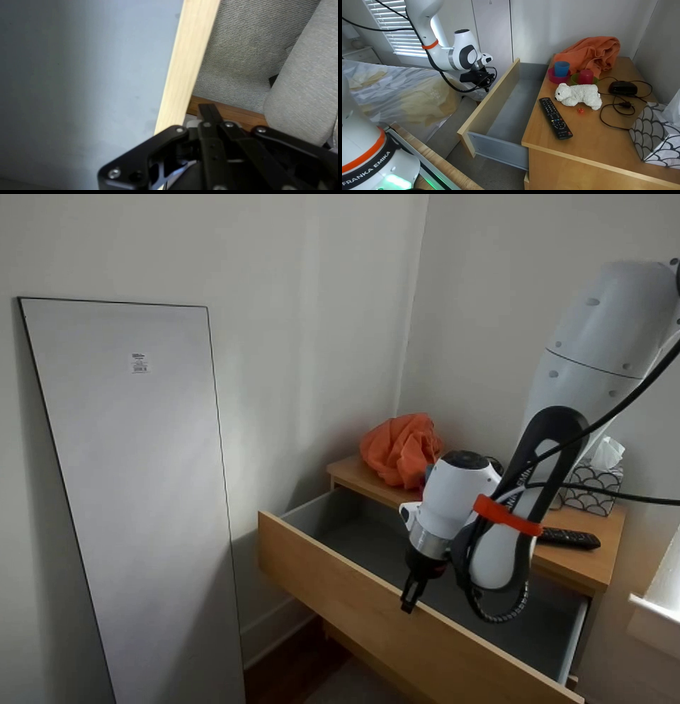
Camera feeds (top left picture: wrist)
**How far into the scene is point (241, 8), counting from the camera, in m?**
~0.825m

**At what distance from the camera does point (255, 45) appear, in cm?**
~89.9cm

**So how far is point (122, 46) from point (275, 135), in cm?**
~28.5cm

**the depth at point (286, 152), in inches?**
~4.2in

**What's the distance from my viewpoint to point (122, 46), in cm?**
~33.5cm

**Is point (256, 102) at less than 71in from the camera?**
Yes

